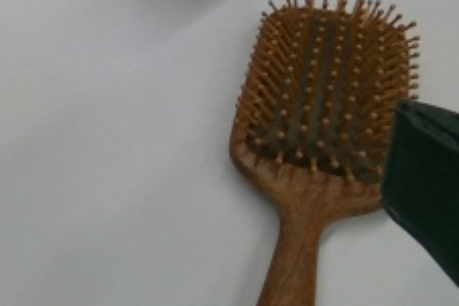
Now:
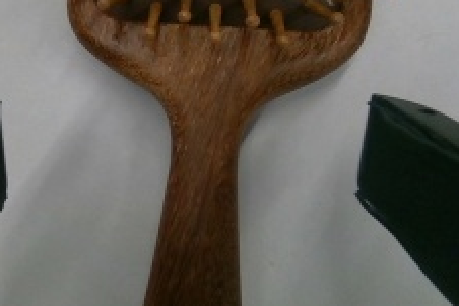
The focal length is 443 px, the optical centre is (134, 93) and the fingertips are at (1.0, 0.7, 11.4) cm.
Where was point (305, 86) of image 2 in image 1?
[364, 214]
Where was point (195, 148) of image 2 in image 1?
[295, 231]
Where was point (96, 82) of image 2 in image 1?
[234, 193]
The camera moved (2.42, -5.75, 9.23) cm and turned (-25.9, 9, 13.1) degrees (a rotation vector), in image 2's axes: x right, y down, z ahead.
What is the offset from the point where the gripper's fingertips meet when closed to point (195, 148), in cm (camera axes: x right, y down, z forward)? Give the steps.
Match in image 1: (295, 231)
Lens distortion: small
With the camera's turn undone = (295, 231) rotated by (25.9, -9, -13.1) degrees = (220, -4)
Shift in y = -4 - 148 = -152 px
Pixels from centre = -4 - 93 = -97 px
Depth = (focal length * move down - pixels from centre * move ahead) / shift = (443 * (-5.75) - (-97) * 9.23) / (-152) = (-2547.25 - (-895.31)) / (-152) = -1651.94 / (-152) = 10.9 cm
Right of the camera = (x - centre x) * depth / focal length = (195 - 134) * 10.9 / 443 = 1.5 cm
Down from the camera = (y - centre y) * depth / focal length = (148 - 93) * 10.9 / 443 = 1.4 cm
From the fingertips = (right, down, depth) - fingertips = (1.5, 1.4, 10.9) - (1.0, 0.7, 11.4) = (0.5, 0.7, -0.5) cm
Would closing now pinch that exact spot? yes
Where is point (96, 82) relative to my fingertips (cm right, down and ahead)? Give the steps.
Match in image 1: (234, 193)
Lens distortion: small
With the camera's turn undone = (234, 193) rotated by (25.9, -9, -13.1) degrees = (160, -27)
Shift in y = -27 - 82 = -109 px
Pixels from centre = -27 - 93 = -120 px
Depth = (focal length * move down - pixels from centre * move ahead) / shift = (443 * (-5.75) - (-120) * 9.23) / (-109) = (-2547.25 - (-1107.6)) / (-109) = -1439.65 / (-109) = 13.2 cm
Right of the camera = (x - centre x) * depth / focal length = (96 - 134) * 13.2 / 443 = -1.1 cm
Down from the camera = (y - centre y) * depth / focal length = (82 - 93) * 13.2 / 443 = -0.3 cm
From the fingertips = (right, down, depth) - fingertips = (-1.1, -0.3, 13.2) - (1.0, 0.7, 11.4) = (-2.1, -1.0, 1.8) cm
Would closing now pinch that exact spot? no
